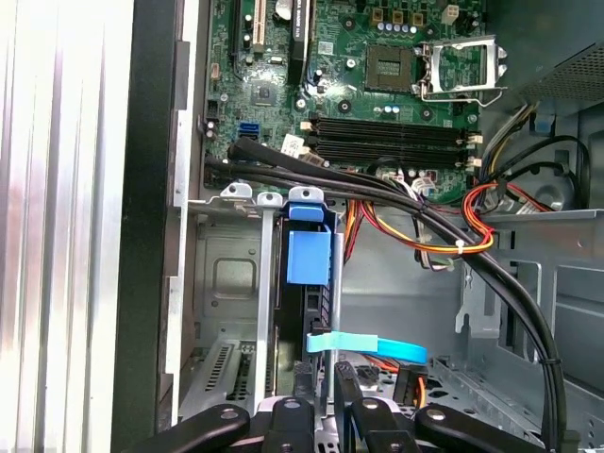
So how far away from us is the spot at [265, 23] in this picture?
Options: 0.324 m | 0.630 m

0.324 m

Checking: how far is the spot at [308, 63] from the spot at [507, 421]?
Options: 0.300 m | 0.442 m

0.300 m

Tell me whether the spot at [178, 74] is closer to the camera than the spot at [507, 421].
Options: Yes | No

Yes

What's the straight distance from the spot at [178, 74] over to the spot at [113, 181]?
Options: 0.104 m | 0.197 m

0.197 m

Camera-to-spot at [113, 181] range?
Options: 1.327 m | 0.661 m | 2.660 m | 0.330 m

0.330 m

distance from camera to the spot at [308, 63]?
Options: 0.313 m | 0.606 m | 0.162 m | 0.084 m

0.313 m

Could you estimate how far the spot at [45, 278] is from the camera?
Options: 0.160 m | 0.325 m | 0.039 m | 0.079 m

0.325 m

